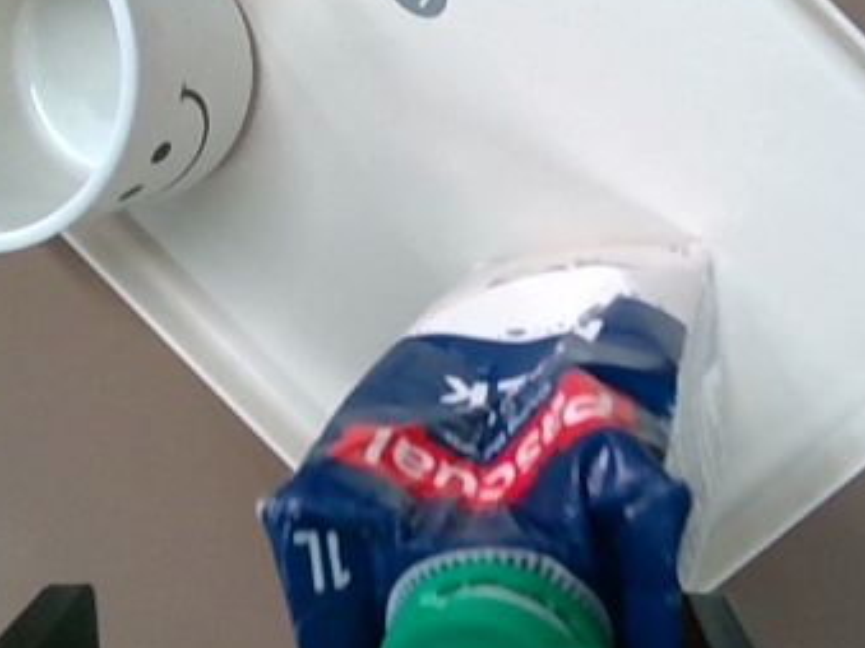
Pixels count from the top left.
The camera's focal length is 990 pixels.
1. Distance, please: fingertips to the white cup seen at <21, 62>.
About 24.1 cm
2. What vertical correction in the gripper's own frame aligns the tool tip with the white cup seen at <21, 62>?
Up by 10.4 cm
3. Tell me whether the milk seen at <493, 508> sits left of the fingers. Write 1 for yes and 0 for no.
0
